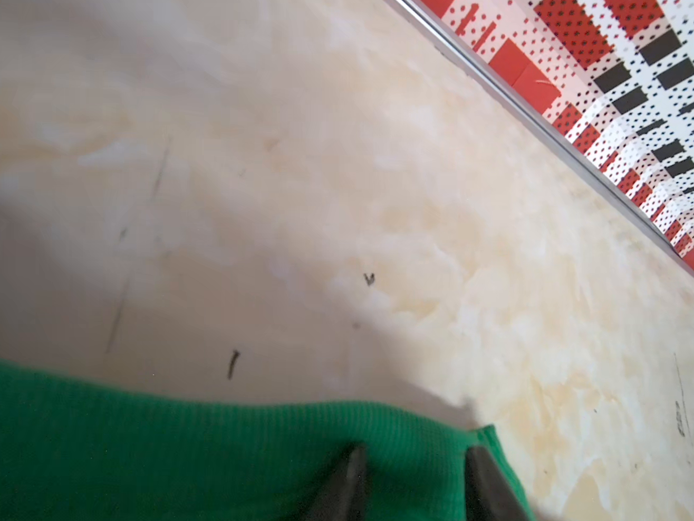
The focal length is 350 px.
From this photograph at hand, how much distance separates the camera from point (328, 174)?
0.127 m

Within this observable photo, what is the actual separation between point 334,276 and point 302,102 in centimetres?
6.0

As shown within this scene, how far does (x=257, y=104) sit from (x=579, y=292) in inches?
7.54

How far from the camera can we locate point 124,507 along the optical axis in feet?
0.252

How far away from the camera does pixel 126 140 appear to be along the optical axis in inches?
3.96

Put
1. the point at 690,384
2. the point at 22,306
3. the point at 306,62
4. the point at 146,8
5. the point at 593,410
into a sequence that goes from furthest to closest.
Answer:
the point at 690,384 > the point at 593,410 > the point at 306,62 > the point at 146,8 > the point at 22,306

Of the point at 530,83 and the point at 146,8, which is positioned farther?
the point at 530,83

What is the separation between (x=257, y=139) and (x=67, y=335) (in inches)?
2.63

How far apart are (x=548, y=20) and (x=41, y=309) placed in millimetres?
296

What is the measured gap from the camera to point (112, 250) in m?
0.092

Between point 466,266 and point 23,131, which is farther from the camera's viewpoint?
point 466,266

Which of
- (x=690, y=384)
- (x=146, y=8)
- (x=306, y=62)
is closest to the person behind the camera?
(x=146, y=8)

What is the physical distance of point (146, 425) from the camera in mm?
82

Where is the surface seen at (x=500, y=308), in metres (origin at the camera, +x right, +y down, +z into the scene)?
(0.070, 0.020, 0.151)

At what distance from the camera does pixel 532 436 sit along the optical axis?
0.138m

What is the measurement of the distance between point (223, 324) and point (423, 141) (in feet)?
0.364

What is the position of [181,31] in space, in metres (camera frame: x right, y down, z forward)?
(-0.047, -0.063, 0.117)

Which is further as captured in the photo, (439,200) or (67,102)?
(439,200)

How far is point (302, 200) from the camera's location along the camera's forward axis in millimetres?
119

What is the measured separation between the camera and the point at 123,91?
10.4 centimetres

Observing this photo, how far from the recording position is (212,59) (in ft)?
0.391

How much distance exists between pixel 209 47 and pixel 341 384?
0.104 m

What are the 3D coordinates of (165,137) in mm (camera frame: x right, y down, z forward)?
(-47, -30, 105)
